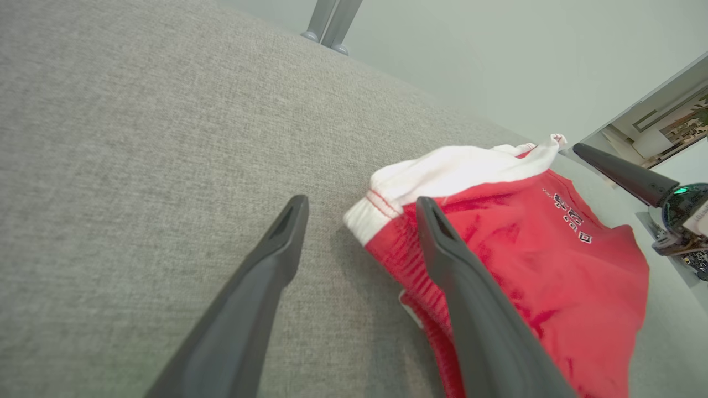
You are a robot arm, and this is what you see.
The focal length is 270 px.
Where along the depth axis is the surface at x=98, y=16, counting from the camera? Use centimeters. Return JSON.
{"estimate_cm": 13.4}
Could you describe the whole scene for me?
A red garment with white parts and some white lettering lies bunched up on a grey, fabric-like surface. Two dark gripper fingers rise from the bottom of the view, and another dark gripper with a small green light comes in from the right, near the white part of the cloth. Behind the surface is a plain pale wall or panel, with a glimpse of a room at the far right.
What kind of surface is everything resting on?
It's a flat surface covered in a plain grey, fabric-like material.
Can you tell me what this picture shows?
A wrist or gripper camera looks past two dark gripper fingers at a crumpled red and white garment, with another dark gripper reaching in from the right.
